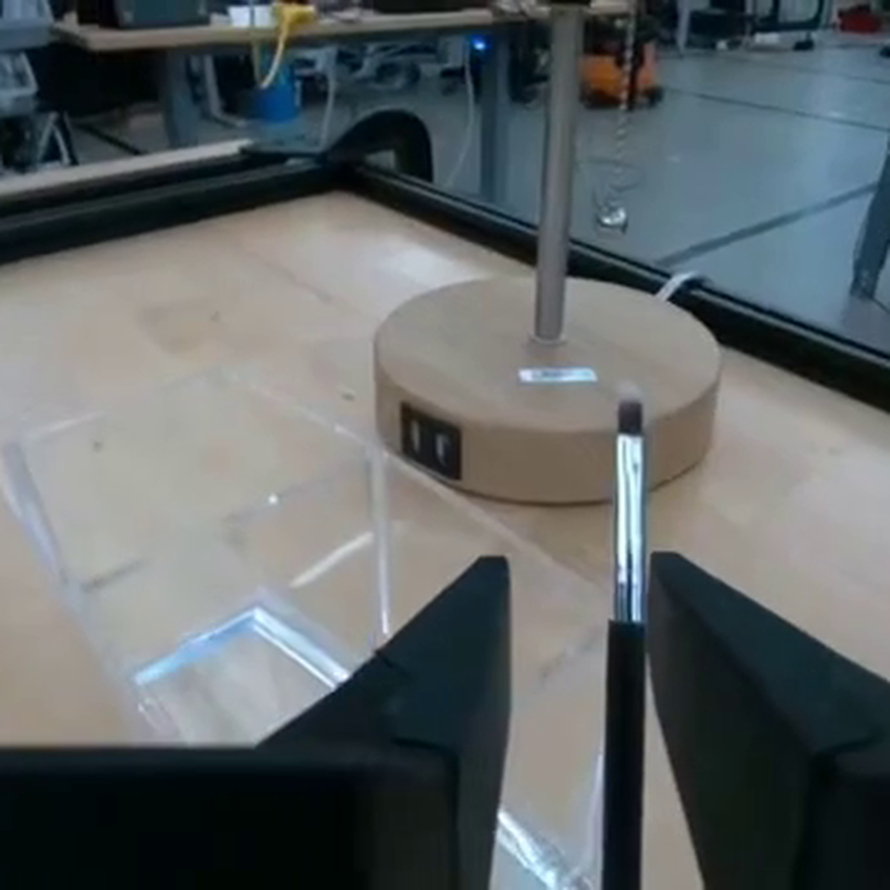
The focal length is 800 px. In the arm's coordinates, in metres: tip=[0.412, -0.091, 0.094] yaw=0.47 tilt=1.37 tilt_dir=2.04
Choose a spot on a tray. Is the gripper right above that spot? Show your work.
Tray: pixel (265, 559)
Spot straight below the gripper: below the picture
Offset right in the picture ≈ -0.086 m
Offset up in the picture ≈ 0.120 m
Picture right, in the arm's axes = (cos(yaw), sin(yaw)) = (cos(0.47), sin(0.47)) = (0.892, 0.453)
Picture up, in the arm's axes = (-sin(yaw), cos(yaw)) = (-0.453, 0.892)
Move = offset right × picture right + offset up × picture up = -0.086 × (0.892, 0.453) + 0.120 × (-0.453, 0.892) = (-0.131, 0.068) m
Target = tip + move = (0.412, -0.091) + (-0.131, 0.068) = (0.281, -0.023) m
Length of the move = √((-0.131)² + 0.068²) = 0.148 m
Lined up (within 0.02 m)? 0.148 ≥ 0.02, so no
